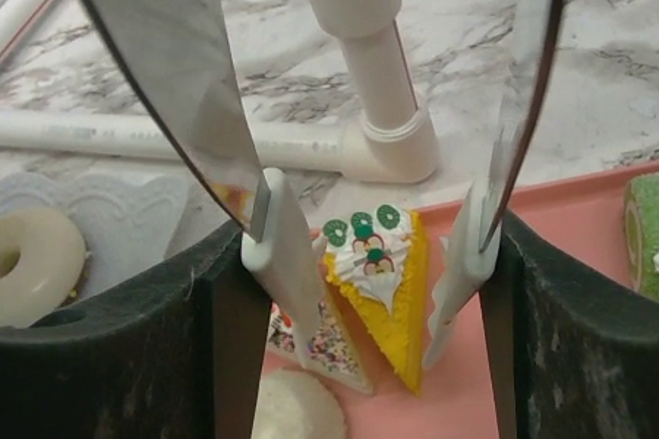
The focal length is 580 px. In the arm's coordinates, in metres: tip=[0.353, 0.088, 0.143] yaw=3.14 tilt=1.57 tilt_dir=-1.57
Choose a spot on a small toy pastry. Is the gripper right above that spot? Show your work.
Small toy pastry: pixel (21, 267)
Spot straight below the gripper: (464, 368)
Offset right in the picture ≈ -0.218 m
Offset up in the picture ≈ 0.058 m
Picture right, in the arm's axes = (cos(yaw), sin(yaw)) = (cos(3.14), sin(3.14)) = (-1.000, 0.002)
Picture up, in the arm's axes = (-sin(yaw), cos(yaw)) = (-0.002, -1.000)
Move = offset right × picture right + offset up × picture up = -0.218 × (-1.000, 0.002) + 0.058 × (-0.002, -1.000) = (0.218, -0.058) m
Goal = tip + move = (0.353, 0.088) + (0.218, -0.058) = (0.571, 0.030) m
Length of the move = √(0.218² + (-0.058)²) = 0.226 m
Lined up (within 0.02 m)? 0.226 ≥ 0.02, so no
